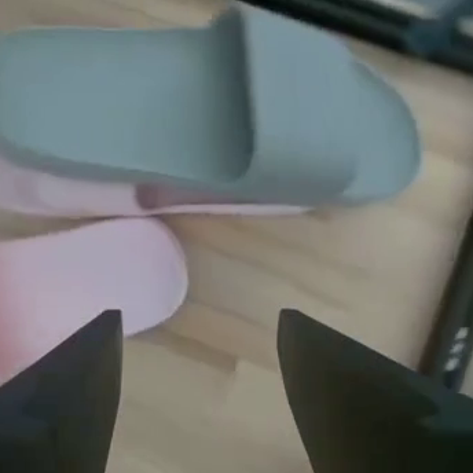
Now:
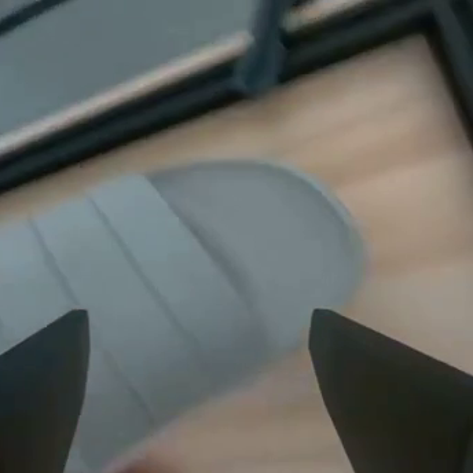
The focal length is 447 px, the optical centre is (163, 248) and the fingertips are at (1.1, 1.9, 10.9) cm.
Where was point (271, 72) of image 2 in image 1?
[429, 48]
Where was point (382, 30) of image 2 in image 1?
out of view
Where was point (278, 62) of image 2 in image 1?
[437, 45]
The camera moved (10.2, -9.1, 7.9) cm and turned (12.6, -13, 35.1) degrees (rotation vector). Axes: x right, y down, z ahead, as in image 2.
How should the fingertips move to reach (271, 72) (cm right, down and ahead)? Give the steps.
Same point in image 1: (429, 48)
Lens distortion: small
With the camera's turn undone = (429, 48) rotated by (-12.6, 13, -35.1) degrees = (392, -11)
Parallax in x = 392 - 271 = 121 px
Pixels from centre = 392 - 163 = 229 px
Depth = (focal length * move right - pixels from centre * move ahead) / parallax = (447 * 10.2 - 229 * 7.9) / 121 = (4559.4 - 1809.1) / 121 = 2750.3 / 121 = 22.7 cm
Right of the camera = (x - centre x) * depth / focal length = (271 - 163) * 22.7 / 447 = 5.5 cm
Down from the camera = (y - centre y) * depth / focal length = (72 - 248) * 22.7 / 447 = -8.9 cm
From the fingertips = (right, down, depth) - fingertips = (5.5, -8.9, 22.7) - (1.1, 1.9, 10.9) = (4.4, -10.8, 11.8) cm
If I closed now, would that point be between the fingertips? no
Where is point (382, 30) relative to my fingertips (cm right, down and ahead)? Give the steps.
Same point in image 1: out of view, so can't triangulate
Depth ≈ 22.2 cm
Right of the camera ≈ 11.1 cm
Down from the camera ≈ -11.0 cm
From the fingertips = (right, down, depth) - fingertips = (11.1, -11.0, 22.2) - (1.1, 1.9, 10.9) = (10.0, -12.9, 11.3) cm
If I closed now, would that point be between the fingertips? no
